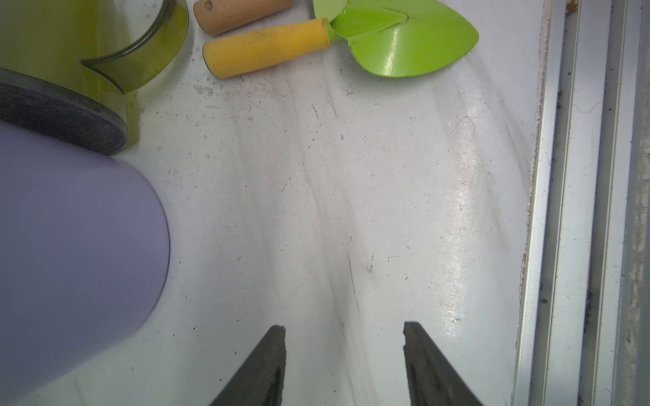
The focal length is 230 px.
**If a scanner read the photo column by column starting from the left, which would it reach first: the bright green trowel or the wooden handle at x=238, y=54?**
the wooden handle

**From the camera, which is not to the right of the other, the wooden handle or the bright green trowel?**
the wooden handle

